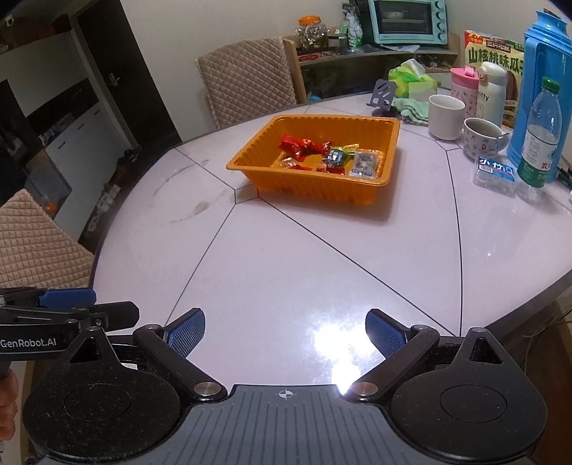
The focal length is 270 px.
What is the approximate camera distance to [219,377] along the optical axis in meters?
0.291

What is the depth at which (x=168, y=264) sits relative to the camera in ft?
1.411

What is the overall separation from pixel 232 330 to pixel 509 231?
0.442 metres

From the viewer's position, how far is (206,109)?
1.418m

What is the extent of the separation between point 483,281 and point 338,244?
0.708 feet

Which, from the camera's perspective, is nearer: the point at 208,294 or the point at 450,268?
the point at 450,268

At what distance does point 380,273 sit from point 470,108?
49.1 centimetres

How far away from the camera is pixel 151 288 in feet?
1.329

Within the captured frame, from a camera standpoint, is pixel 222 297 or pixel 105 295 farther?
pixel 105 295

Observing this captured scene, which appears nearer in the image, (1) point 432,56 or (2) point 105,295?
(2) point 105,295

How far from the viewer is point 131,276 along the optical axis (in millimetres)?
434

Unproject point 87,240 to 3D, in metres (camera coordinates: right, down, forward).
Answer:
(-1.712, -0.057, 1.834)

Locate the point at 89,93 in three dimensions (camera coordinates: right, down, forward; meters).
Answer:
(-2.229, -1.749, 2.026)

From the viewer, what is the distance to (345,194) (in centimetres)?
40.8

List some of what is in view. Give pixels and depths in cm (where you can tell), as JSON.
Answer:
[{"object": "snacks", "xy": [329, 157], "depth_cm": 47.9}, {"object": "patterned mug", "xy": [483, 138], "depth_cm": 36.5}, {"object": "water bottle", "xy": [540, 136]}, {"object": "white cup", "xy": [445, 118], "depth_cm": 43.6}]

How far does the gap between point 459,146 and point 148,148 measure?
3123 mm

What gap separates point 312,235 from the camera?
0.398m

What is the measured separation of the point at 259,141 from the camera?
0.502m
